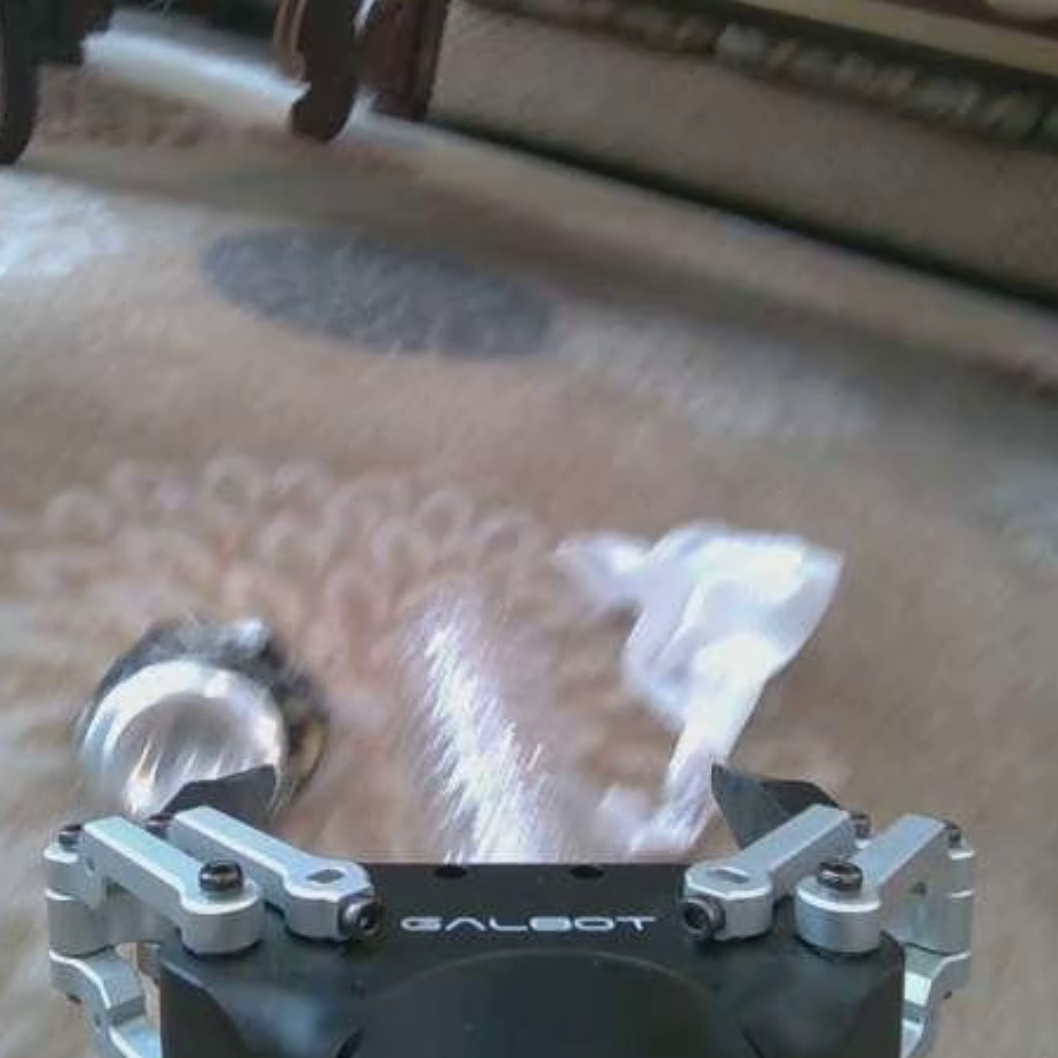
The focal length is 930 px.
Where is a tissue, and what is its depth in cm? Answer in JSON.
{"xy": [708, 620], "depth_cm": 45.4}
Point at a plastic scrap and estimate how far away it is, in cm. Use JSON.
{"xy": [474, 717], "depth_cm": 39.9}
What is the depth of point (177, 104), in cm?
154.5
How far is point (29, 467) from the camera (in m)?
0.503
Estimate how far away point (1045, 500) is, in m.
0.806
